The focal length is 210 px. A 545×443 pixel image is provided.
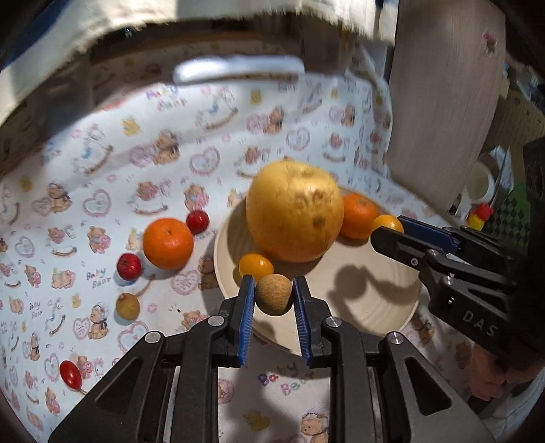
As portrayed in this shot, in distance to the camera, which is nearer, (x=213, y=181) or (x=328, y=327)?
(x=328, y=327)

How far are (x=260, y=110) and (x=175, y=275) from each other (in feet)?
0.640

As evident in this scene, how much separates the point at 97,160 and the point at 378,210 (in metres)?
0.284

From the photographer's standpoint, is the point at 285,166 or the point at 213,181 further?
the point at 213,181

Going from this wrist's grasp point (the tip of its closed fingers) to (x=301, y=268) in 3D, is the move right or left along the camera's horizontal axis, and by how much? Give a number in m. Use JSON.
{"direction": "right", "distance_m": 0.027}

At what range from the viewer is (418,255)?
101 mm

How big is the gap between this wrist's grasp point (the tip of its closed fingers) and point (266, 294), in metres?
0.025

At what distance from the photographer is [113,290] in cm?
15.8

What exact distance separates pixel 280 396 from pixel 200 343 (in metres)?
0.102

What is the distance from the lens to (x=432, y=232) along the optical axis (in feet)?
0.407

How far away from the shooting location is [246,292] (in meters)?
0.098

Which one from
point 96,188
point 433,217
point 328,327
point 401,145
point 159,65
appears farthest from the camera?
point 401,145

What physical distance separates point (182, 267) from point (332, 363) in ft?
0.541

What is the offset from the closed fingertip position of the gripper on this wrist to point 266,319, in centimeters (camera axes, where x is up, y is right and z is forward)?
(-3.4, -0.3, 1.6)

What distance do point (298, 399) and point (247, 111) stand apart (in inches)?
10.59

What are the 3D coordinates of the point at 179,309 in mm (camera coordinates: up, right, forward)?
(-70, -79, 156)

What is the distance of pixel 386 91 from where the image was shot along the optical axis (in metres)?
0.264

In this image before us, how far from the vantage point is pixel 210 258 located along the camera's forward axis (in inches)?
7.63

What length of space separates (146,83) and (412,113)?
1.319 feet

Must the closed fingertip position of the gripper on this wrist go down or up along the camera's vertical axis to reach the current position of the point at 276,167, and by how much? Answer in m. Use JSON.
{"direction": "up", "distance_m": 0.083}

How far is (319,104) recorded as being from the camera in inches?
9.78

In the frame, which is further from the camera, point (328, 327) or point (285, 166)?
point (285, 166)

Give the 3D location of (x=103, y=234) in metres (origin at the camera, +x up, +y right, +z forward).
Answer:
(-0.008, -0.191, 0.181)

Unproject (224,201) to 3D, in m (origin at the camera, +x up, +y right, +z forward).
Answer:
(0.032, -0.056, 0.248)

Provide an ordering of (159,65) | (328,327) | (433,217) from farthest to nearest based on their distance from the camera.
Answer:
(433,217) > (159,65) > (328,327)

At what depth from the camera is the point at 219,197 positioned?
0.807ft

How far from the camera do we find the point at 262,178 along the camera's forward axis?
0.161 meters
